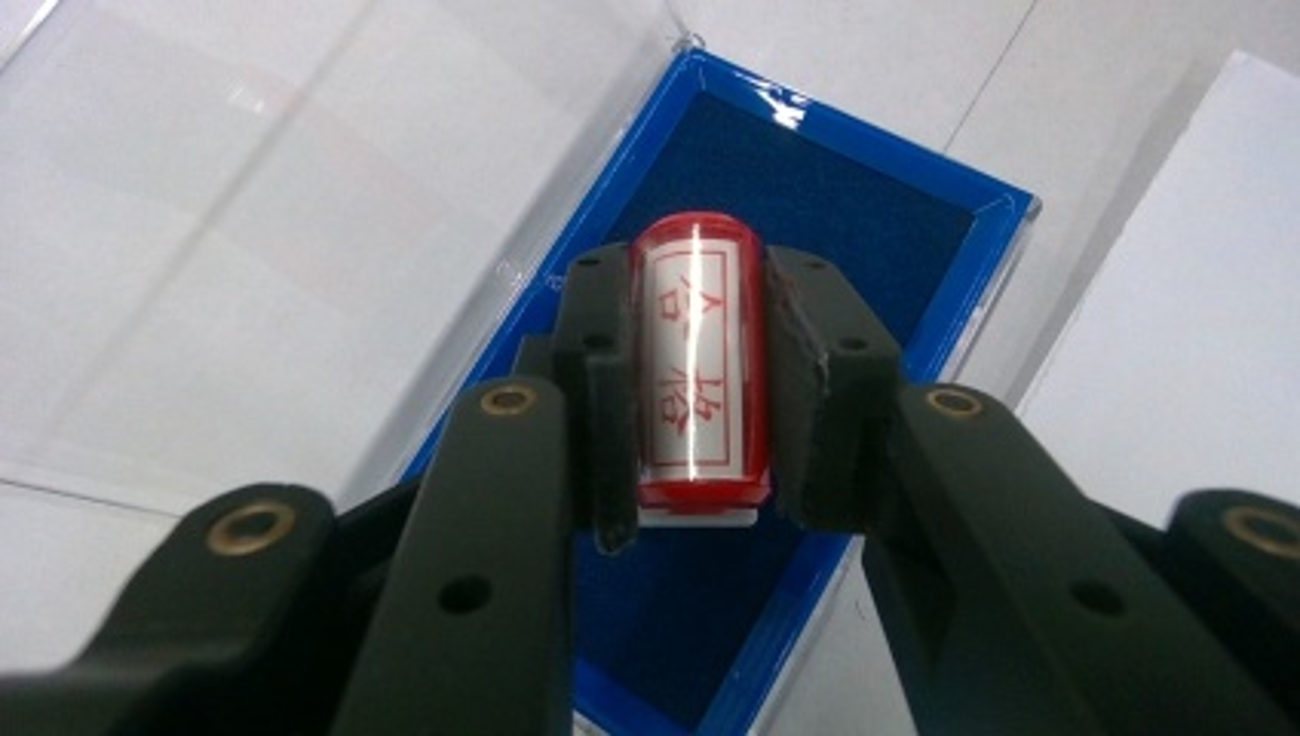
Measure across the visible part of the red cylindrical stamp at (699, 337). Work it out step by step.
Actual size ~ 4.8 cm
Edges: (696, 212), (704, 513)
Size in the image = sqrt((704 - 696)**2 + (513 - 212)**2) = 301 px
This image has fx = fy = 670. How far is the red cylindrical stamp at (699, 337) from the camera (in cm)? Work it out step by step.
Distance = focal length * actual size / size in the image = 670 * 4.8 / 301 = 10.7 cm
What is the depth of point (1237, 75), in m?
0.145
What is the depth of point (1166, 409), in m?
0.134
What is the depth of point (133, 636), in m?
0.050
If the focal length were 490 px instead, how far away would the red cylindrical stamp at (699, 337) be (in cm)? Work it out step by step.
Distance = focal length * actual size / size in the image = 490 * 4.8 / 301 = 7.8 cm
